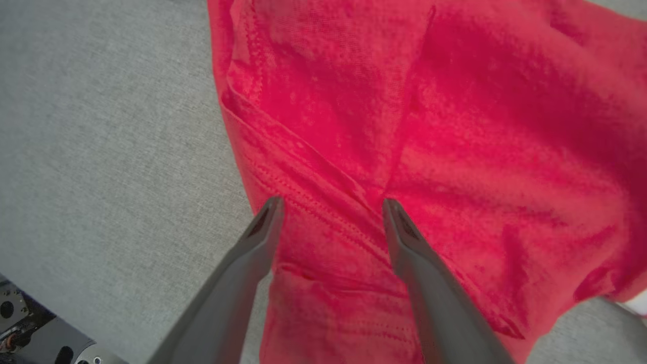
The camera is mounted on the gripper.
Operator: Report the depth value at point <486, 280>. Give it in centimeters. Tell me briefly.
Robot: Maybe 12 cm.
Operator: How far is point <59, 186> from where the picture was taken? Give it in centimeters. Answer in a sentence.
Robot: I'd say 14 cm.
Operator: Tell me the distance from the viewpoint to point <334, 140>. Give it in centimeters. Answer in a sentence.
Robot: I'd say 12 cm.
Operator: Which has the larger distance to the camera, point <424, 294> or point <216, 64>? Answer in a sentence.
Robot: Point <216, 64> is the farther one.
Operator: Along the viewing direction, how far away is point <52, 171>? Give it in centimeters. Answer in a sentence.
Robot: I'd estimate 14 cm.
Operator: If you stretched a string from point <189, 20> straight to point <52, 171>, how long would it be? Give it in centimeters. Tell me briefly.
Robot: Around 12 cm.
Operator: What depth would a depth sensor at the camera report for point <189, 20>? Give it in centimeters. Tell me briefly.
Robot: Depth: 14 cm.
